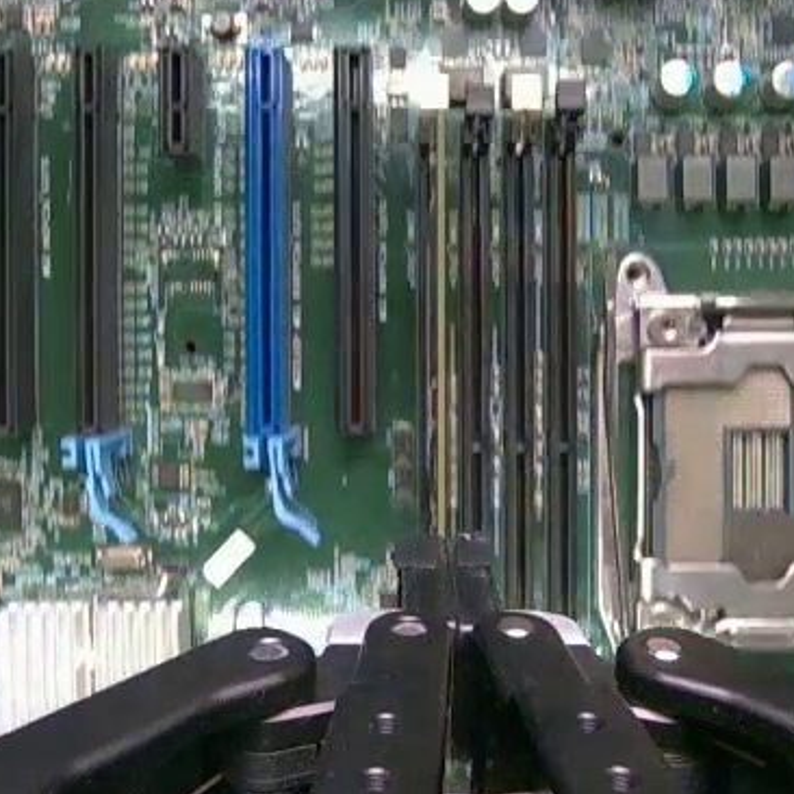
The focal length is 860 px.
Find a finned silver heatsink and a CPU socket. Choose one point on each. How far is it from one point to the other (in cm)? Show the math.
Finned silver heatsink: at (59, 651), depth ≈ 19.5 cm
CPU socket: at (773, 400), depth ≈ 20.1 cm
Offset in the image plane ≈ 17.6 cm
Depth offset = 20.1 - 19.5 = 0.6 cm
Distance = √(offset in the image plane² + depth offset²) = √(17.6² + 0.6²) = 17.6 cm
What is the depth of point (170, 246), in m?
0.204
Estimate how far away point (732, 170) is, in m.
0.198
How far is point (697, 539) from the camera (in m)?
0.200
